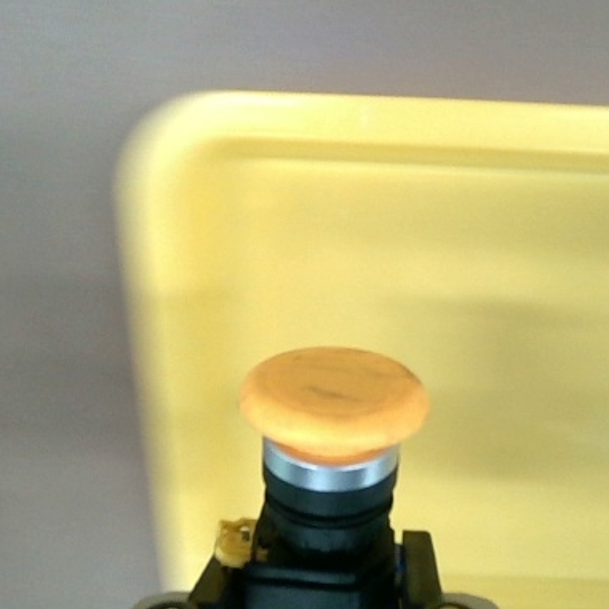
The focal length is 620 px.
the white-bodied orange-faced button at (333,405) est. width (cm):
4
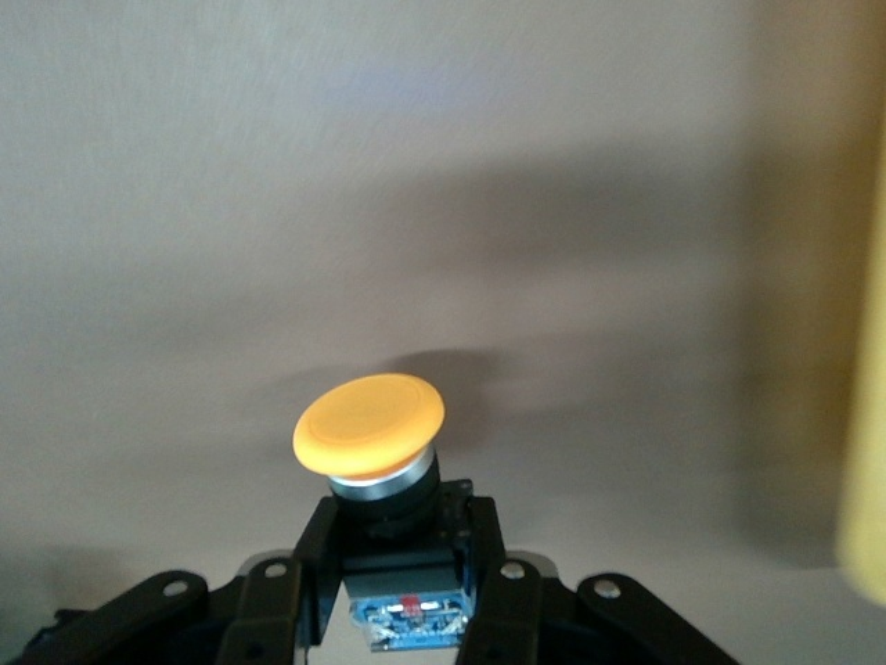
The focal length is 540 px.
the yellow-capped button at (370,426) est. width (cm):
4
